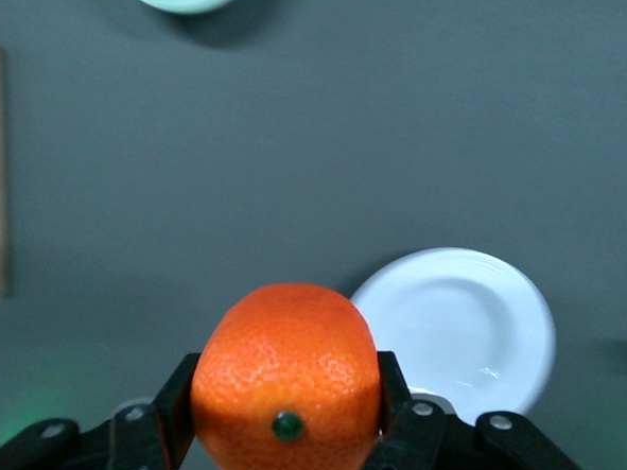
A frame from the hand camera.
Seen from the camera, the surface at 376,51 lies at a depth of 377 millimeters.
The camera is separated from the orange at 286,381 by 130 millimeters.
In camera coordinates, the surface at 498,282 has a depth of 417 millimeters.
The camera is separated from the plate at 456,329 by 441 millimeters.
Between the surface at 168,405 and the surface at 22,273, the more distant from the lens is the surface at 22,273.
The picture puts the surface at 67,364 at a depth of 441 millimeters.
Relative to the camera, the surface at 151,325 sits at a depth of 434 millimeters.
